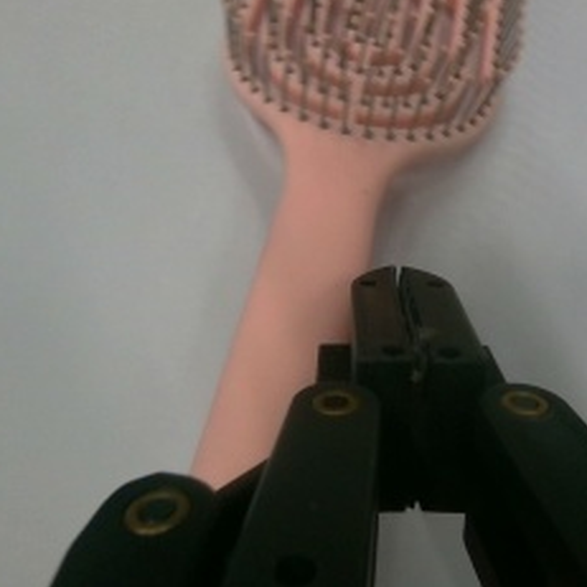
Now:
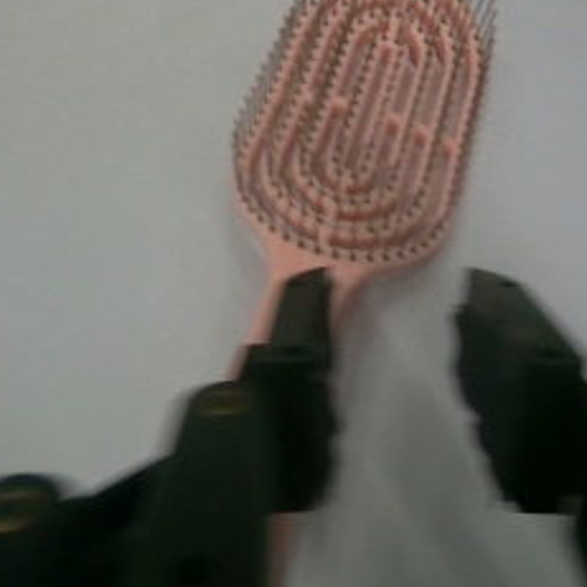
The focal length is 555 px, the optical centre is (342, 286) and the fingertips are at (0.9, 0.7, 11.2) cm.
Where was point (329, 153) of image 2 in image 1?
[344, 19]
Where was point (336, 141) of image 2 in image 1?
[352, 3]
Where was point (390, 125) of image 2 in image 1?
out of view
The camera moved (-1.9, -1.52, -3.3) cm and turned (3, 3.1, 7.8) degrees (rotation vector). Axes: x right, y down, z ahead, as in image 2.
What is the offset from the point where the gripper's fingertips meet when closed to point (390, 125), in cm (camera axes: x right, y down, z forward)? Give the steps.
In image 1: out of view, so can't triangulate
Depth ≈ 18.8 cm
Right of the camera = (x - centre x) · depth / focal length = (390 - 342) · 18.8 / 555 = 1.6 cm
Down from the camera = (y - centre y) · depth / focal length = (125 - 286) · 18.8 / 555 = -5.5 cm
Offset = (right, down, depth) - fingertips = (1.6, -5.5, 18.8) - (0.9, 0.7, 11.2) = (0.7, -6.2, 7.6) cm
If I closed now, would that point be between the fingertips? no
